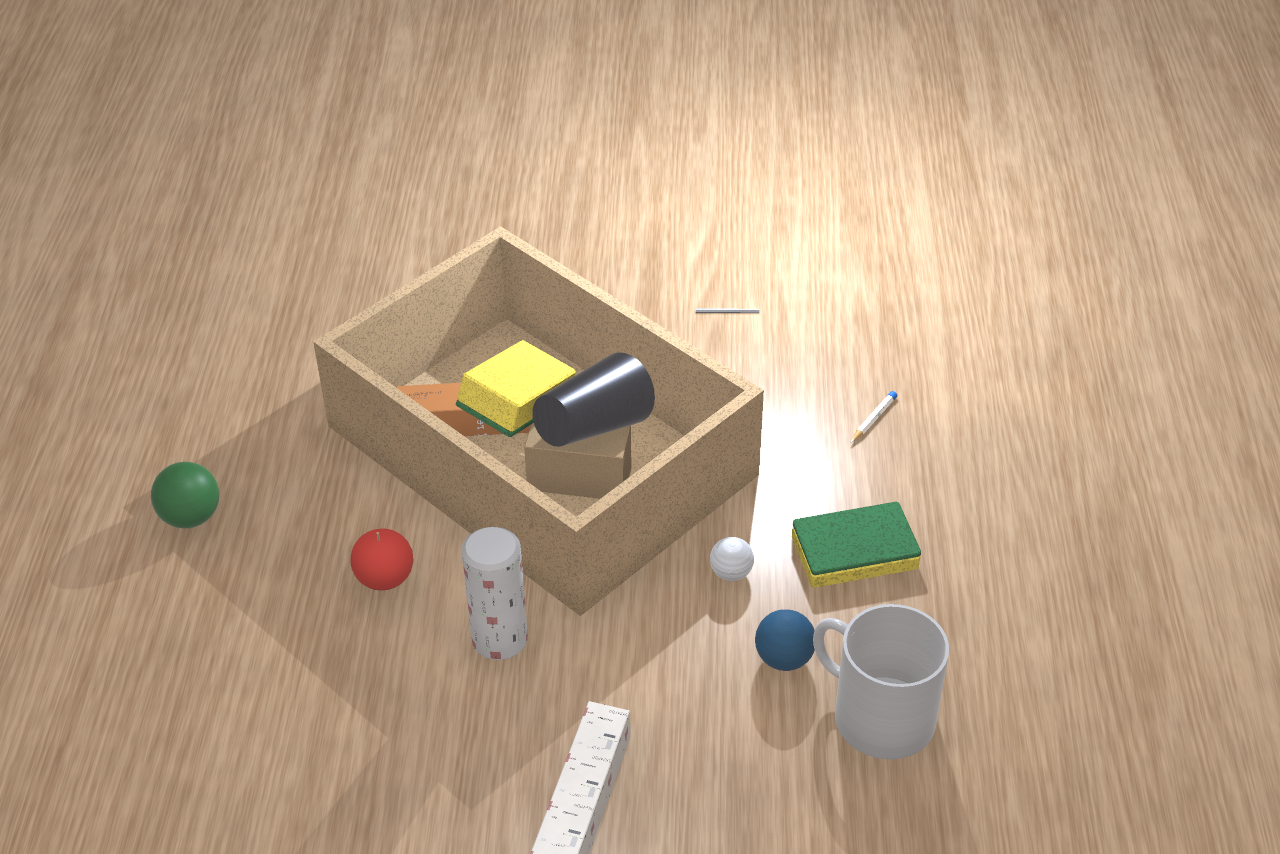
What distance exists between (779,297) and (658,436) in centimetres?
26.8

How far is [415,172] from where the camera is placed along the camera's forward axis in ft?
7.375

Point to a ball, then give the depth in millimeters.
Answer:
(731, 558), 1737 millimeters

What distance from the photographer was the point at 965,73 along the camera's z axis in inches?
94.30

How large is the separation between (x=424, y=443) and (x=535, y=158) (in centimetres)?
60.5

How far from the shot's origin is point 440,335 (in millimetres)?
1970

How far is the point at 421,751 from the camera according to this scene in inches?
64.01

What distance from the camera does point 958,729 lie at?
163.8 centimetres

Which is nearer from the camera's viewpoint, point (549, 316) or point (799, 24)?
point (549, 316)

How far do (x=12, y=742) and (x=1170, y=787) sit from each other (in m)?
1.034

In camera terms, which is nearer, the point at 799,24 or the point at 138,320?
the point at 138,320

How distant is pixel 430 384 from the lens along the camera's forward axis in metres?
1.909

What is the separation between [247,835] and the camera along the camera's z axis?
156.4 cm

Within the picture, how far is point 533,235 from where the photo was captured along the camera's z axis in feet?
7.074

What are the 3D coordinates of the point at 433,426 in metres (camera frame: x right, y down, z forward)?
(-0.200, 0.000, 1.753)

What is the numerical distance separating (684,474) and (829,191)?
60.1cm

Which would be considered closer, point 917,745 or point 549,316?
point 917,745

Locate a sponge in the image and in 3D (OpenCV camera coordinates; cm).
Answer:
[855,544], at (21.0, 11.4, 176.6)

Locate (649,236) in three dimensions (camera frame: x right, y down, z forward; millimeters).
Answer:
(11, -226, 2153)
